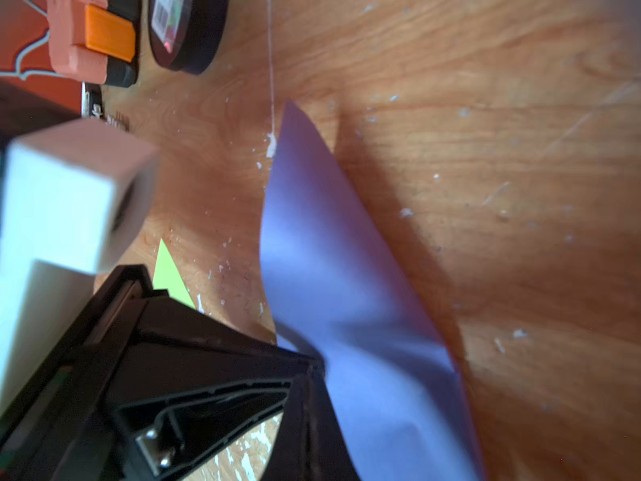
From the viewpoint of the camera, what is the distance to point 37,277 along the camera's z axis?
0.066 m

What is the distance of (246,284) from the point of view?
171 mm

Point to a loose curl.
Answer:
(327, 249)

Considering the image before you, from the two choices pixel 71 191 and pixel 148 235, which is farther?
pixel 148 235

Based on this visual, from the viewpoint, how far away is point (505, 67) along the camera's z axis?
78 mm

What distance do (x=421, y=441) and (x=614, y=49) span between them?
116 millimetres

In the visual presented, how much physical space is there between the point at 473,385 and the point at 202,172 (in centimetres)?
20.2

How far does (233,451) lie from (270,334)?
0.335 ft

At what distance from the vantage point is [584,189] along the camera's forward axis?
70 millimetres

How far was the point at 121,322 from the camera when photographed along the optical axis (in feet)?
0.332

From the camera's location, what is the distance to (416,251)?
9.9 cm

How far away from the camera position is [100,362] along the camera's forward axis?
0.088 metres

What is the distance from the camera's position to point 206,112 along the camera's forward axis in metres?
0.193

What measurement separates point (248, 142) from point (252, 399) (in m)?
0.129

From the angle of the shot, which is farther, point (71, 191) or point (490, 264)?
point (490, 264)

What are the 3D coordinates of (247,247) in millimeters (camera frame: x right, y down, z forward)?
(-46, 4, 168)

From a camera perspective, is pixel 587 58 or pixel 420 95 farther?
pixel 420 95

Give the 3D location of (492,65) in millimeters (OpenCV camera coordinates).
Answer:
(50, -48, 80)
